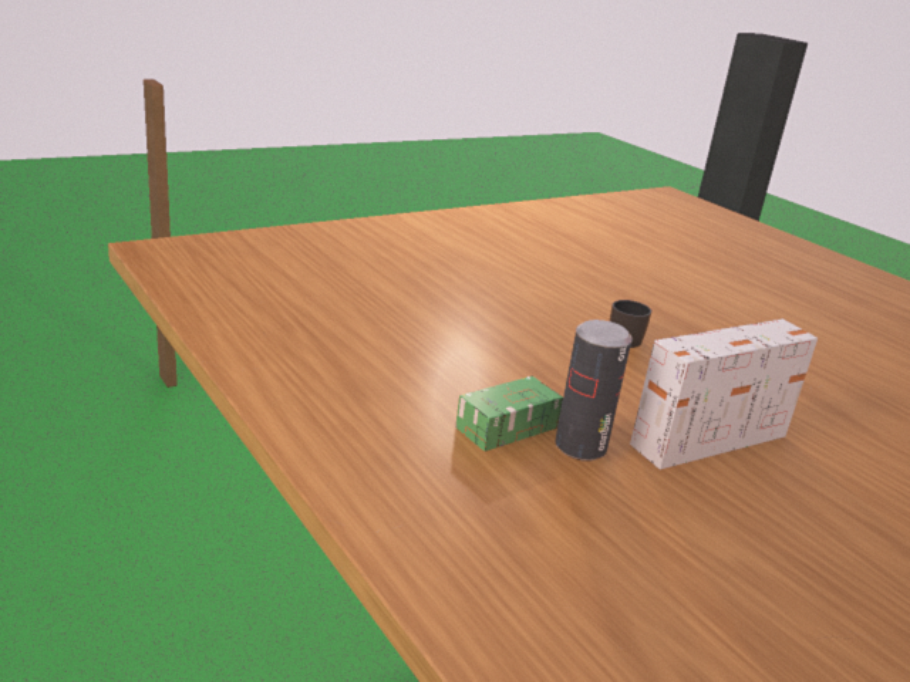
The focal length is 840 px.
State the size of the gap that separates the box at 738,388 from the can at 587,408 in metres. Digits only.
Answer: 0.03
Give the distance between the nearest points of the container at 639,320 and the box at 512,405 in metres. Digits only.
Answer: 0.22
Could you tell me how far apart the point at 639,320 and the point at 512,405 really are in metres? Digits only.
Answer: 0.30
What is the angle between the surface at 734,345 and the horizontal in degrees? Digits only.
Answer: 2
